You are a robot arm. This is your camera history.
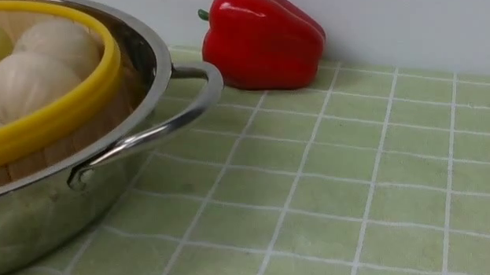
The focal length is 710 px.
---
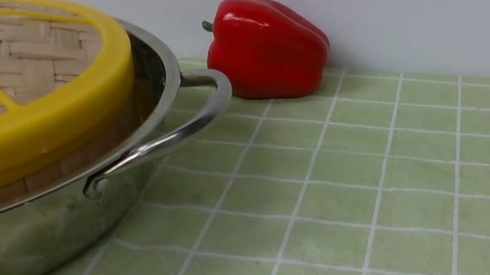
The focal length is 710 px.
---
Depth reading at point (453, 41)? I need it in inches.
approx. 20.4 inches
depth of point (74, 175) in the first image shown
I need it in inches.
approx. 12.6 inches
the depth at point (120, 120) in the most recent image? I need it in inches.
approx. 14.8 inches
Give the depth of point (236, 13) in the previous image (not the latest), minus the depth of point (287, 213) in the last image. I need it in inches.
3.5 inches
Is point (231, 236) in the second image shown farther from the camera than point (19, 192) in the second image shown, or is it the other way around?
point (231, 236) in the second image shown
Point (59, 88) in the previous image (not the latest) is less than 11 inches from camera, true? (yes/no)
no
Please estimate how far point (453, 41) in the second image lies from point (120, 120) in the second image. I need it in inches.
approx. 10.5 inches
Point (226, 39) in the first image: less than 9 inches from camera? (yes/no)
no
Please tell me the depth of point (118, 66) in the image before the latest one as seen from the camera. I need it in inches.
approx. 15.1 inches
